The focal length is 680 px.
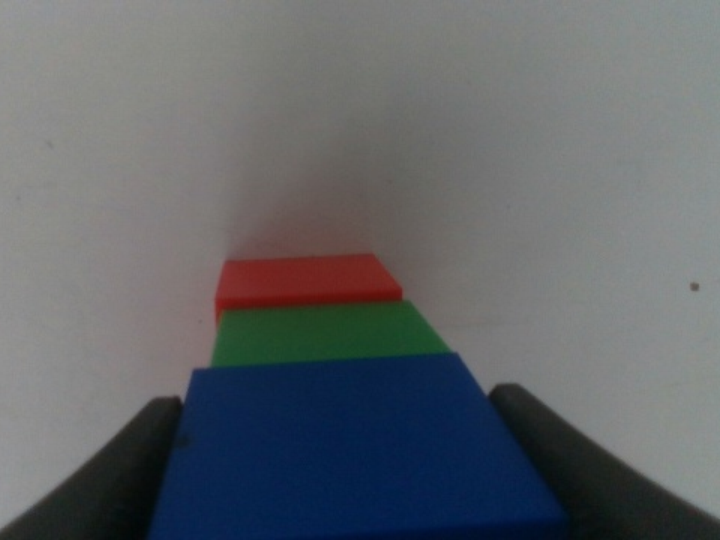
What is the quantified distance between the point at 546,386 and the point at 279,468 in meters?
0.156

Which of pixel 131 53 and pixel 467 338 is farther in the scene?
pixel 467 338

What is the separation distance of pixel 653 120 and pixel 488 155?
5.6cm

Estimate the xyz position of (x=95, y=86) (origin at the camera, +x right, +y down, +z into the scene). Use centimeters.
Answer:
(-7.8, -5.4, 19.8)

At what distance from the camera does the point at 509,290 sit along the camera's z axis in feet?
0.750

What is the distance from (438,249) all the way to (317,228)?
4.0cm

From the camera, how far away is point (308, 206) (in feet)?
0.698

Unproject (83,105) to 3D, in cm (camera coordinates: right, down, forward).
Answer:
(-8.2, -4.9, 19.8)

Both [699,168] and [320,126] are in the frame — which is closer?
[320,126]

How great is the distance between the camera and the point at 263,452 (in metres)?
0.106

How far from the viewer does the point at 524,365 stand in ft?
0.769

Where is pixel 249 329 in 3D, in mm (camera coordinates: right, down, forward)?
(-28, 15, 172)

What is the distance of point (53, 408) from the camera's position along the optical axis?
0.212 meters

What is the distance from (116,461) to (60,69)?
145mm

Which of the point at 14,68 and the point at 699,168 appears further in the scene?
the point at 699,168

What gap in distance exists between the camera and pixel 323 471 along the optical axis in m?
0.102

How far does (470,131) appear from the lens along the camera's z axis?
8.52 inches

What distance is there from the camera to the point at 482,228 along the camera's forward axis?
22.3cm

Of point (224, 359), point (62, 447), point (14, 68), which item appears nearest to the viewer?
point (224, 359)

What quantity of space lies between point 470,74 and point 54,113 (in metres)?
0.126

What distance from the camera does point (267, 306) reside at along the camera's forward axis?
0.189m

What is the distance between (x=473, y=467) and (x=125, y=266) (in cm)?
14.2

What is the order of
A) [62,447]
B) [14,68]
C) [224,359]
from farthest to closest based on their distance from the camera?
[62,447]
[14,68]
[224,359]
